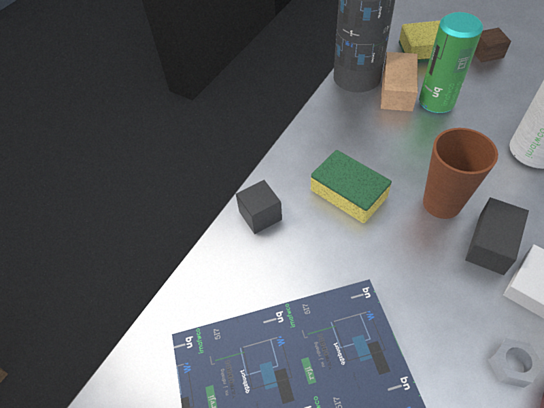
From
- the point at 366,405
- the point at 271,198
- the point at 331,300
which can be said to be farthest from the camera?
the point at 271,198

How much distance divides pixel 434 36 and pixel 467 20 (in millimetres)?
148

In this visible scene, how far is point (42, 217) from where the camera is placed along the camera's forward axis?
1.641m

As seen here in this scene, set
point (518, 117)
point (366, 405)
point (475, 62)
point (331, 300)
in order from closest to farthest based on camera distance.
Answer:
1. point (366, 405)
2. point (331, 300)
3. point (518, 117)
4. point (475, 62)

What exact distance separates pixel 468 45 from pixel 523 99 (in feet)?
0.563

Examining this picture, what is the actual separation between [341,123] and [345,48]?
4.19 inches

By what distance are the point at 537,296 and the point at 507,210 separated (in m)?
0.101

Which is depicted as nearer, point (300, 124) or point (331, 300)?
point (331, 300)

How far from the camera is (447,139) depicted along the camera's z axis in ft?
1.703

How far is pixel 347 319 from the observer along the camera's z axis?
1.558 feet

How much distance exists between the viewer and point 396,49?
0.759m

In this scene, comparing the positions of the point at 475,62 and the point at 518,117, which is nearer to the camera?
the point at 518,117

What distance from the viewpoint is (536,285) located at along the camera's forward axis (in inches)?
18.88

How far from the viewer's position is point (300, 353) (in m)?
0.457

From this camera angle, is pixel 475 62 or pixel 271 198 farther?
pixel 475 62

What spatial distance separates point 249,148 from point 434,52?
4.003 feet

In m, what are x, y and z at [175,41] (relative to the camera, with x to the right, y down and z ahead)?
(-0.367, -0.622, 1.723)

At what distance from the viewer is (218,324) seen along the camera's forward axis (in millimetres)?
479

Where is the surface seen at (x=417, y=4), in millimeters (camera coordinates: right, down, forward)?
(269, -368, 833)

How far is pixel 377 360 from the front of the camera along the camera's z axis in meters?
0.449

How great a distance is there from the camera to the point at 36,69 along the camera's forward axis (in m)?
2.151

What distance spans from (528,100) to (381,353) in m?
0.465

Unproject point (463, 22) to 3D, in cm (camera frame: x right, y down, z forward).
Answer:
(24.2, -22.9, 57.2)
